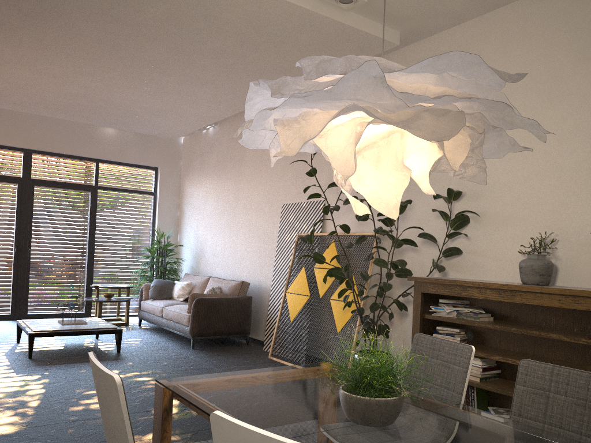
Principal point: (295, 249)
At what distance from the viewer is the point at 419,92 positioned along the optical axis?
1562 mm

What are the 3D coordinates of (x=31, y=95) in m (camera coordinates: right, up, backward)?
(-3.78, 2.21, -7.31)

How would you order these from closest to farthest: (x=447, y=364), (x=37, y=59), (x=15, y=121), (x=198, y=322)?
1. (x=447, y=364)
2. (x=37, y=59)
3. (x=198, y=322)
4. (x=15, y=121)

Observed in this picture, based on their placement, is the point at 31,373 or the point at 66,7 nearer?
the point at 66,7

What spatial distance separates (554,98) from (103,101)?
237 inches

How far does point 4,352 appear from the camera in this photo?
6.07m

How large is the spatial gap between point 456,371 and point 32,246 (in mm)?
8328

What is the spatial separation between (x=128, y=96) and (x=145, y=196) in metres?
3.10

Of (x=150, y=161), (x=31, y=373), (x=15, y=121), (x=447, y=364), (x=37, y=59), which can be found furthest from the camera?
(x=150, y=161)

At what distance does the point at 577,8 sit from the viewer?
3900mm

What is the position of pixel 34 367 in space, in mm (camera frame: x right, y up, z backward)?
(-2754, -1243, -5400)

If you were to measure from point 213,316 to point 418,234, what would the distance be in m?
3.15

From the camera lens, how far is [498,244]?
4.35m

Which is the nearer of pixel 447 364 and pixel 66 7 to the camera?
pixel 447 364

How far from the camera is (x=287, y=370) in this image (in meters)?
2.61

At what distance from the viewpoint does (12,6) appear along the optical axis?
4.57m

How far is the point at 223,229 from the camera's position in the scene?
8.56 m

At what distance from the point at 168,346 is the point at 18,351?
1.79 m

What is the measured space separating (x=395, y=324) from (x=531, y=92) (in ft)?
8.21

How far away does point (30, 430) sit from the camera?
3570mm

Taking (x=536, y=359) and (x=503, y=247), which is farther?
(x=503, y=247)

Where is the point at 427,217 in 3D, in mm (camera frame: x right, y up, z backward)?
(1295, 312, -4997)

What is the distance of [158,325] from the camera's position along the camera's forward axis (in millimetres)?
7844
